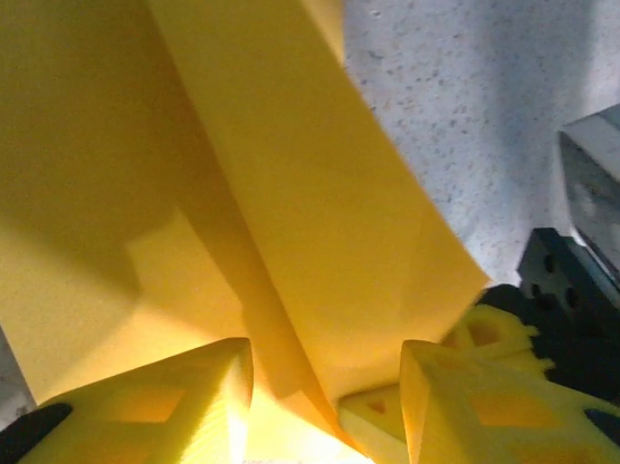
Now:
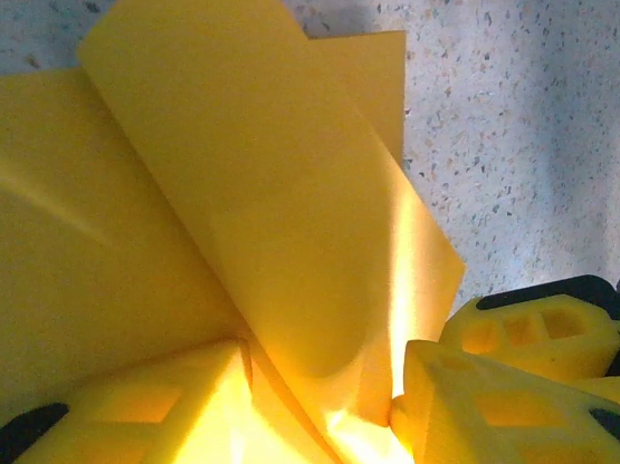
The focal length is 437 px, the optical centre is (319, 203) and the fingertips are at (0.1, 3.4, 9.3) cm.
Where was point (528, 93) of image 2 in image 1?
[479, 24]
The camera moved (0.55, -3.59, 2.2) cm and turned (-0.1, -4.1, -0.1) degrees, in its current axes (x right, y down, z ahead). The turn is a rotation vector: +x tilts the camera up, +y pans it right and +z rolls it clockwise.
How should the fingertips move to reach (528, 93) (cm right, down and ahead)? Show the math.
Same point in image 1: (479, 24)
Lens distortion: small
Without the rotation = (479, 24) rotated by (0.1, 4.1, 0.1) degrees = (516, 18)
Shift in y = 18 - 93 = -75 px
Pixels from centre = 18 - 203 = -185 px
Depth = (focal length * move down - pixels from centre * move ahead) / shift = (437 * (-3.59) - (-185) * 2.2) / (-75) = (-1568.83 - (-407)) / (-75) = -1161.83 / (-75) = 15.5 cm
Right of the camera = (x - centre x) * depth / focal length = (528 - 319) * 15.5 / 437 = 7.4 cm
Down from the camera = (y - centre y) * depth / focal length = (93 - 203) * 15.5 / 437 = -3.9 cm
From the fingertips = (right, down, depth) - fingertips = (7.4, -3.9, 15.5) - (0.1, 3.4, 9.3) = (7.3, -7.3, 6.2) cm
Between the fingers? no
